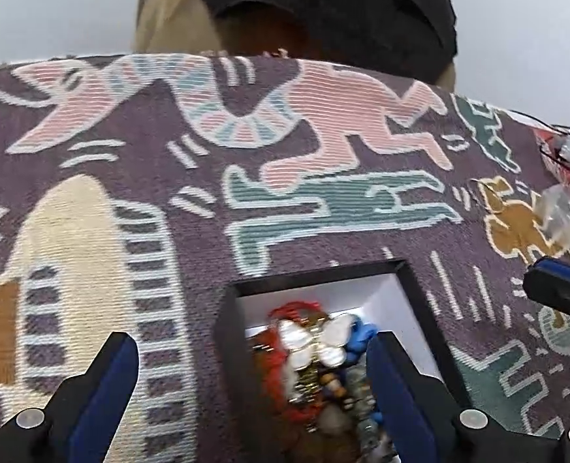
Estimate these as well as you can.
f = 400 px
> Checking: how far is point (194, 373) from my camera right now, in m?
approx. 0.204 metres
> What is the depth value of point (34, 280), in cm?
approx. 20.3 centimetres
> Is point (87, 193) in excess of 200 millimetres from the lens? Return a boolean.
true
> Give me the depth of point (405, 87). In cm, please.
approx. 42.8 centimetres
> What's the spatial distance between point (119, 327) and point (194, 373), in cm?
approx. 4.9 centimetres
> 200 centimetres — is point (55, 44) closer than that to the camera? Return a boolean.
true
